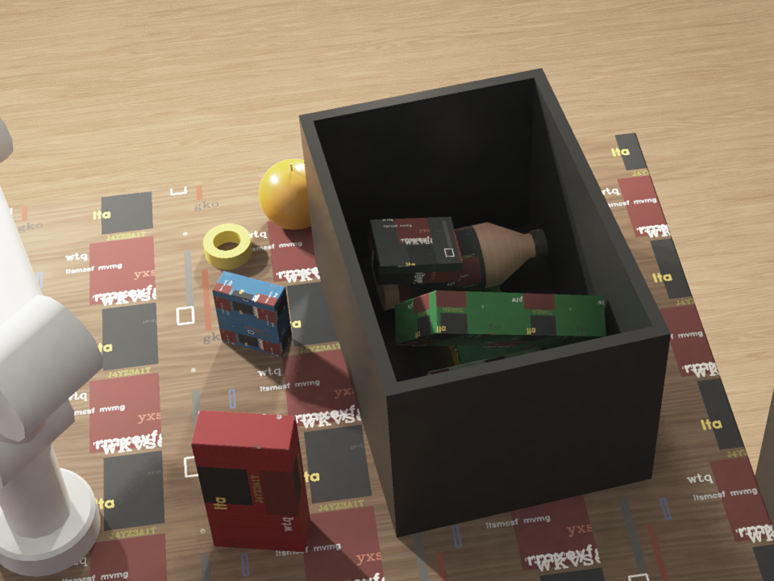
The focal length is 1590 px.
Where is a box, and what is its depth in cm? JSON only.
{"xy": [252, 480], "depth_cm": 145.3}
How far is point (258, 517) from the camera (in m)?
1.498
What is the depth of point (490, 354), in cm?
163.5
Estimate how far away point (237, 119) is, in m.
3.281
